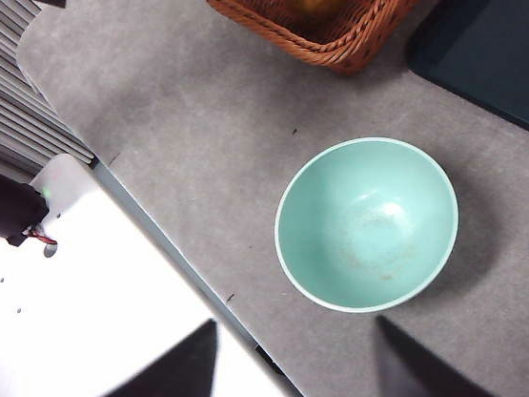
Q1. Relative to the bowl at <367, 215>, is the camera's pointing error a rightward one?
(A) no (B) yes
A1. A

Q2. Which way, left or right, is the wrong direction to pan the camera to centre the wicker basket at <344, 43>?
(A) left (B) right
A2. A

